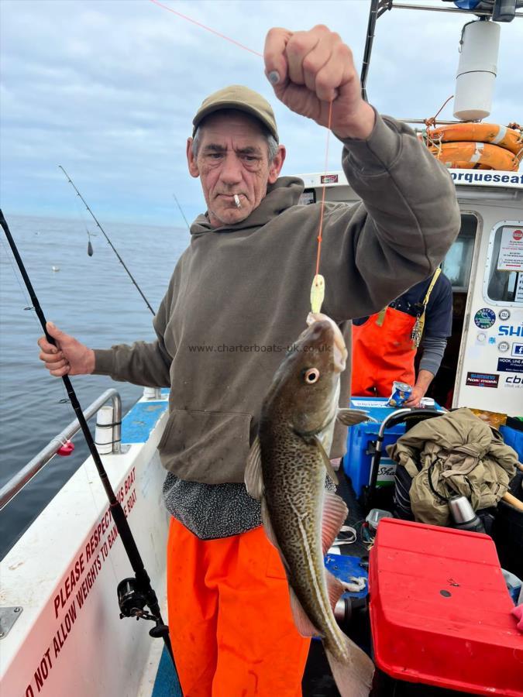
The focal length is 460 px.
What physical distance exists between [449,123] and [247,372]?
5608mm

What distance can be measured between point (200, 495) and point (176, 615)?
2.40 feet

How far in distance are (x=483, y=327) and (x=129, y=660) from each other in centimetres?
580

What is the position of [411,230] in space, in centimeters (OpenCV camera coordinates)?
(49, -38, 149)

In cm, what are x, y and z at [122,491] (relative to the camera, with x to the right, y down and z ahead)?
(-92, 94, 303)

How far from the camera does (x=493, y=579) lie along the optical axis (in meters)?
2.18

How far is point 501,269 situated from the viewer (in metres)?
6.43

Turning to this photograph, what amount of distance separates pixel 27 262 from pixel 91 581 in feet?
100

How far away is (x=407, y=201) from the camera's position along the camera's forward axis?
1.48m

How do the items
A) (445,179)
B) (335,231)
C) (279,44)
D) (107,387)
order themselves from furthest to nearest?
(107,387), (335,231), (445,179), (279,44)

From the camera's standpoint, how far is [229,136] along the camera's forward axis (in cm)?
205

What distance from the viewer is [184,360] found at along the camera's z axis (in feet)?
7.20

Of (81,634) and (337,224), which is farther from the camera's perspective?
(81,634)

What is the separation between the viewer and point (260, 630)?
6.85ft

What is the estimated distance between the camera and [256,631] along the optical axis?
2.09 metres

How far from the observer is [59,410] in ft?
34.0

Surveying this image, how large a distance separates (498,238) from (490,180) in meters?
1.04

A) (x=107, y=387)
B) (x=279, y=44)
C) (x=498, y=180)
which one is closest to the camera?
(x=279, y=44)

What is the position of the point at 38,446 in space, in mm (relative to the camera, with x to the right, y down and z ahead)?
(-4247, 1865, 8766)

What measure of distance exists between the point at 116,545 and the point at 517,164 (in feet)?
20.2

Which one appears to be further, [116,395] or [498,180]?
[498,180]

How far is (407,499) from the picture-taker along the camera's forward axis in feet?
12.3

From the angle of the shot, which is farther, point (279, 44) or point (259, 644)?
point (259, 644)
